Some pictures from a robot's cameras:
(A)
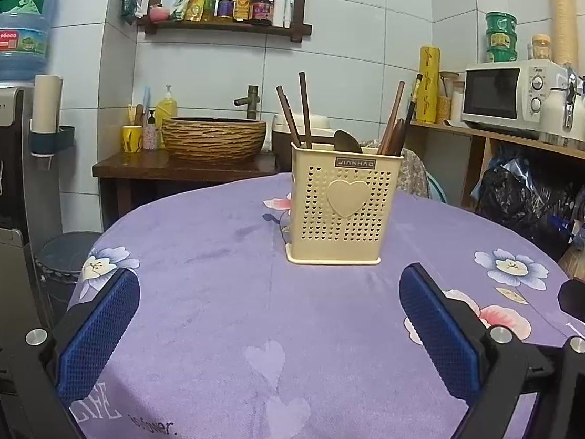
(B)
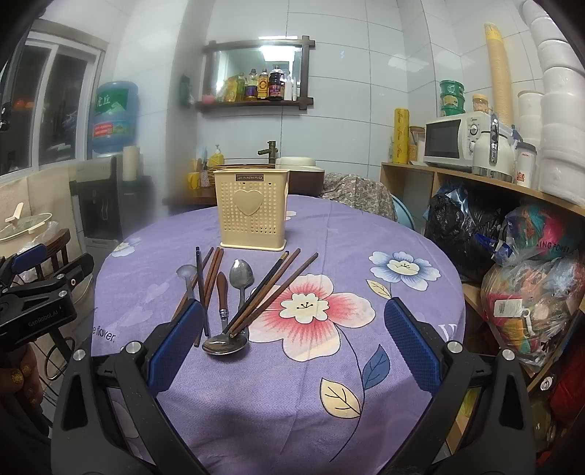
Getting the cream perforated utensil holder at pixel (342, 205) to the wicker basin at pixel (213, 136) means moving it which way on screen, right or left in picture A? Left
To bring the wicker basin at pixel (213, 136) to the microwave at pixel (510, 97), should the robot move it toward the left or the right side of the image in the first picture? Right
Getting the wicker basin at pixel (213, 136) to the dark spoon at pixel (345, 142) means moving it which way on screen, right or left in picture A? Right
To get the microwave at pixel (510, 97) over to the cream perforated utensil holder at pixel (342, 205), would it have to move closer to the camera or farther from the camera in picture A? Closer
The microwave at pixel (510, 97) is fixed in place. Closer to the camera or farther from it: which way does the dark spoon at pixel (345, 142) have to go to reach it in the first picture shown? Farther
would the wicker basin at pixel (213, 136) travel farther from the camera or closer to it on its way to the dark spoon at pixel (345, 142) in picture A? Closer
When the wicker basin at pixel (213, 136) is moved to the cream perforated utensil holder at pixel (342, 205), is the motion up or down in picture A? Down
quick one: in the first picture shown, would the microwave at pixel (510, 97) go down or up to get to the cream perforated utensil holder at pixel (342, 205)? Down
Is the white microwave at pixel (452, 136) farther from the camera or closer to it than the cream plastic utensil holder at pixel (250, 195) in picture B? Farther
